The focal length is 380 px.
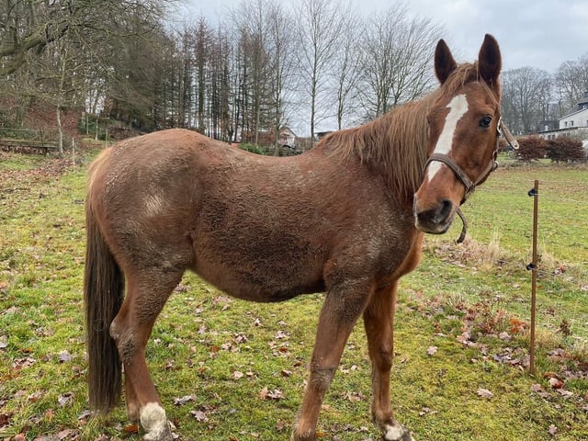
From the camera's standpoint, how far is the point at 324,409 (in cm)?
340

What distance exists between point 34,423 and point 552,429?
4.26m

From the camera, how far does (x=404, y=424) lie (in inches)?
129

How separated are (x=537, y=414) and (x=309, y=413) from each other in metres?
2.25

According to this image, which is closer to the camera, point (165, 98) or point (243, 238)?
point (243, 238)

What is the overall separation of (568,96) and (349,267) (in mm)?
97797

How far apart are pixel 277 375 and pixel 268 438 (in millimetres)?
903

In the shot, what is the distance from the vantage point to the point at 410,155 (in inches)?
102

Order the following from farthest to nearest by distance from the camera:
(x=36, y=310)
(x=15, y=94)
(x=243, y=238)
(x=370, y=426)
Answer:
(x=15, y=94), (x=36, y=310), (x=370, y=426), (x=243, y=238)

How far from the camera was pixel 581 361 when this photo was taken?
415 cm

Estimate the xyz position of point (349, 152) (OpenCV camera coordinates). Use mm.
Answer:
(415, -501, 2827)

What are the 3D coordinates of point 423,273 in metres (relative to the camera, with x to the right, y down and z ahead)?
(2.64, 1.08, 7.66)

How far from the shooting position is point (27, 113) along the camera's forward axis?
25.3 m

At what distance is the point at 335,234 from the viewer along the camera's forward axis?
263cm

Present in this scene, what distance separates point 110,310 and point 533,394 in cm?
404

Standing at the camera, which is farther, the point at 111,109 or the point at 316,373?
the point at 111,109

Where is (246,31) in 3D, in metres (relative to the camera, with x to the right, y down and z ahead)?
(-4.17, -16.72, 34.13)

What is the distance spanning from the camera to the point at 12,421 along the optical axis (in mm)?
2915

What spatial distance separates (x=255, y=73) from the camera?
33.8 meters

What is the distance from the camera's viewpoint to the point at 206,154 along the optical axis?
2.84 m

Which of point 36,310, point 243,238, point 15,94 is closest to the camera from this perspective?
point 243,238

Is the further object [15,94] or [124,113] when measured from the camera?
[124,113]

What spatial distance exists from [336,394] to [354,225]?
1.94 metres
